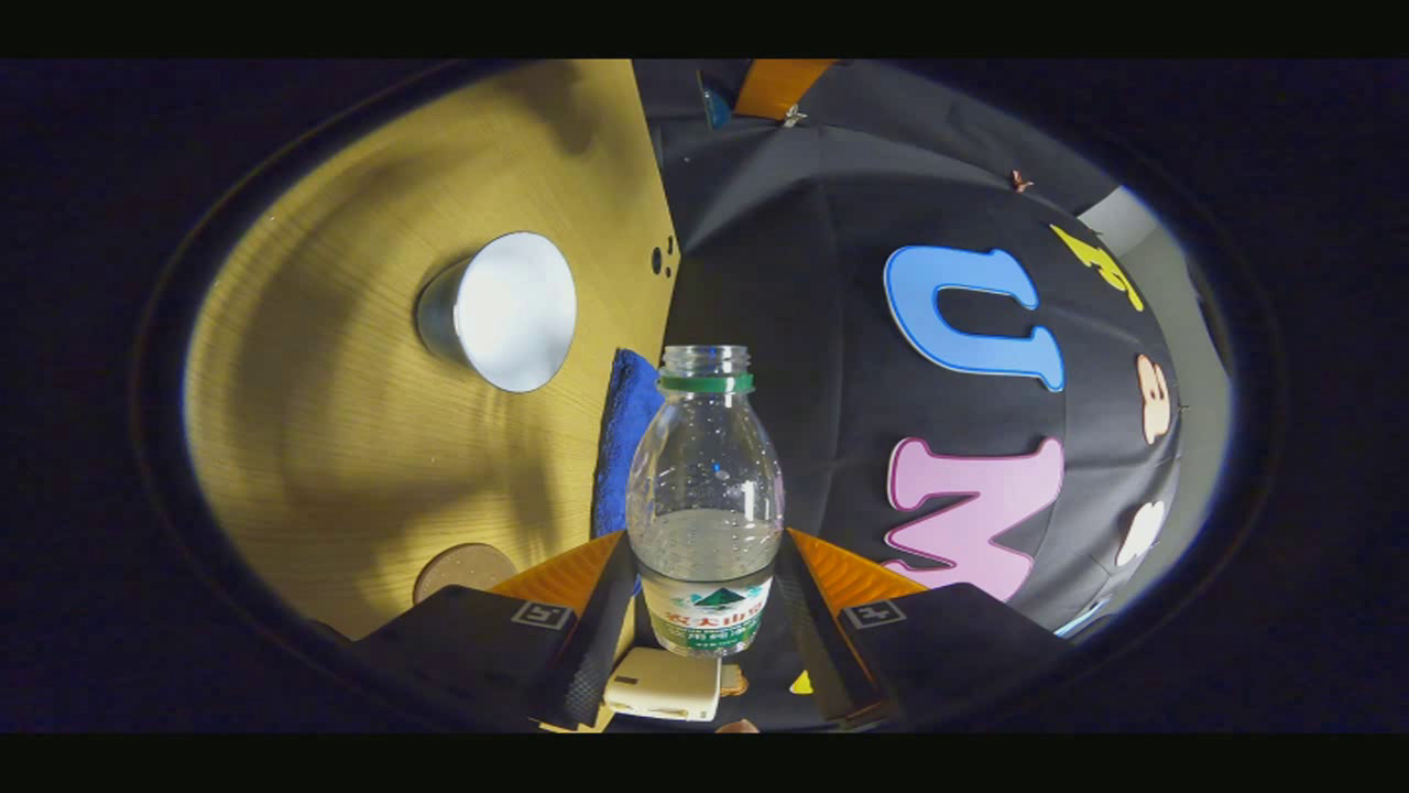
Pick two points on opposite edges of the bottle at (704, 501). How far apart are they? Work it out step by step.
True size ≈ 5.6 cm
Opposite edges: (627, 501), (783, 501)
Size in pixels = 783 − 627 = 156 px
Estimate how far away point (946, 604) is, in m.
0.068
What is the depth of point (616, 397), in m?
0.327
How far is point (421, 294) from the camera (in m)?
0.108
